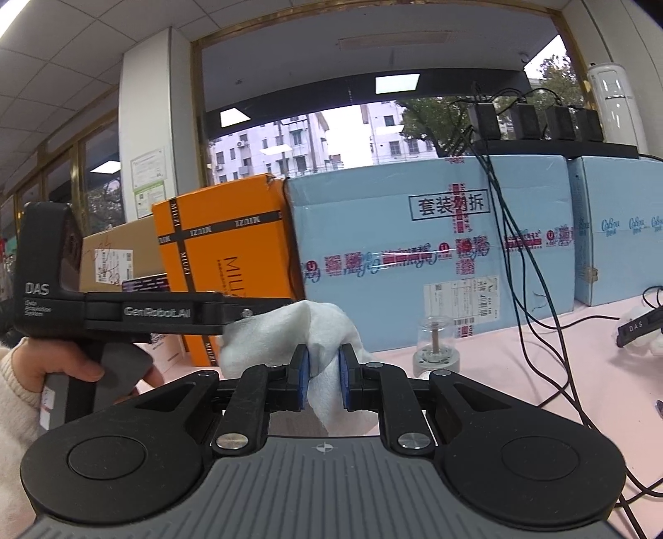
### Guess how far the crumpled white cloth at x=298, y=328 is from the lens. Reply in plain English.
Looking through the camera, the crumpled white cloth at x=298, y=328 is about 13.1 centimeters away.

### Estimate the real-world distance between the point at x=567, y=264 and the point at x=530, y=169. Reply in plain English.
Straight-line distance, the point at x=567, y=264 to the point at x=530, y=169: 18.2 centimeters.

